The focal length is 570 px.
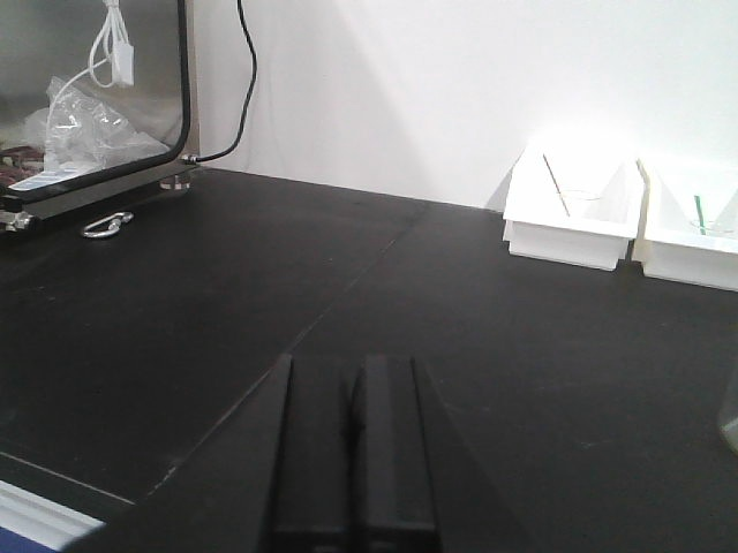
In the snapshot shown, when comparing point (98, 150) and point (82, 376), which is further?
point (98, 150)

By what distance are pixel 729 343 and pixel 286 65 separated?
76.4cm

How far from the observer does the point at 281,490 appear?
0.250ft

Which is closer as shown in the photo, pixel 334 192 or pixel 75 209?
pixel 75 209

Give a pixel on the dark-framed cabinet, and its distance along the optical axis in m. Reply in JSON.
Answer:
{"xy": [91, 93], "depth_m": 0.807}

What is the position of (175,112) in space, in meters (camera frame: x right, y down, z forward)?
(-0.282, -0.219, 0.891)

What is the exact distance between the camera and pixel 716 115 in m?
0.789

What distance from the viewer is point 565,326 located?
0.578 m

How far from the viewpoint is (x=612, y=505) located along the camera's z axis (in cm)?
35.9

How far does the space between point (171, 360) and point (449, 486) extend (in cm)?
45.6

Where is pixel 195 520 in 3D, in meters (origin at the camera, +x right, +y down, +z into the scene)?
(-0.017, 0.029, 0.062)

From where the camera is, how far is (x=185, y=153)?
95.2 centimetres

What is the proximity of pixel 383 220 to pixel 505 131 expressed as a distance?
23.9cm

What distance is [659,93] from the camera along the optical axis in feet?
2.642

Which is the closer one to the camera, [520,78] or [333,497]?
[333,497]

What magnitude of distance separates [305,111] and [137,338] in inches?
23.05

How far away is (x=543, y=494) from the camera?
36.5cm

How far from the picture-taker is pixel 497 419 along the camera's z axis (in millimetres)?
434
